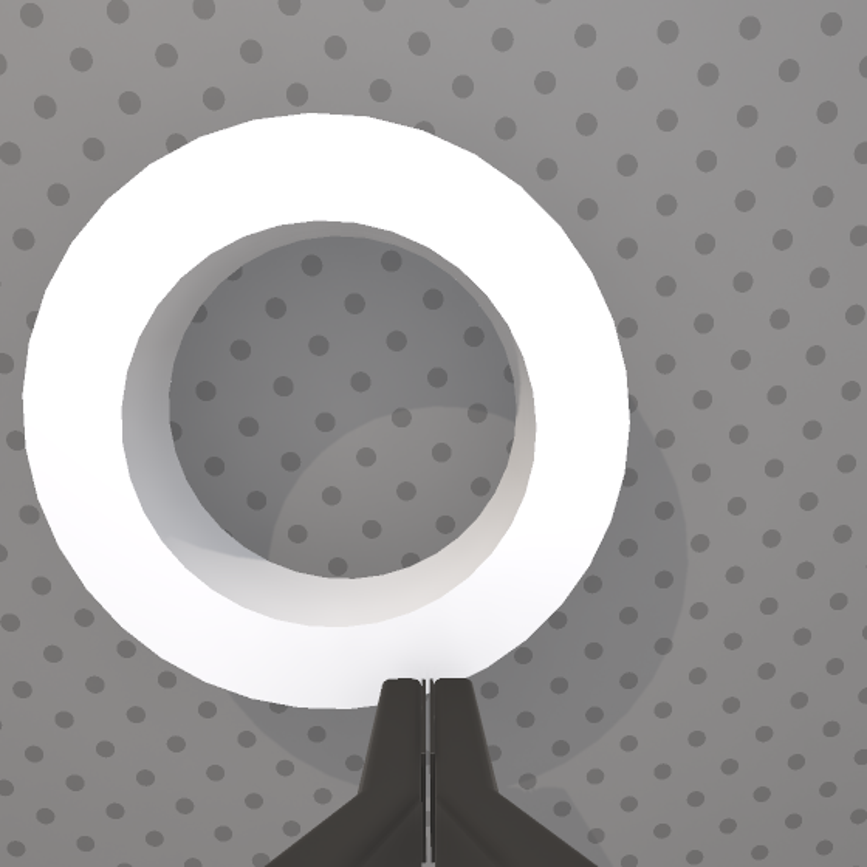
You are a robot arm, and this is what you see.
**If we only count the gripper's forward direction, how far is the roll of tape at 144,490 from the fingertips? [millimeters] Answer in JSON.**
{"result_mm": 7}

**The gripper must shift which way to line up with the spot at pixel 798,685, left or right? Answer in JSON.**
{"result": "right"}

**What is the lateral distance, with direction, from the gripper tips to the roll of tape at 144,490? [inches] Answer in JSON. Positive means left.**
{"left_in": 2.1}

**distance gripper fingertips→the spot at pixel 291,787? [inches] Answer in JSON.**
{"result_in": 2.2}

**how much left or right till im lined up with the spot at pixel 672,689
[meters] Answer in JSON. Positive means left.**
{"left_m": -0.059}

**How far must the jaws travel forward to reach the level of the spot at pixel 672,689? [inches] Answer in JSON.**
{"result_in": 1.1}

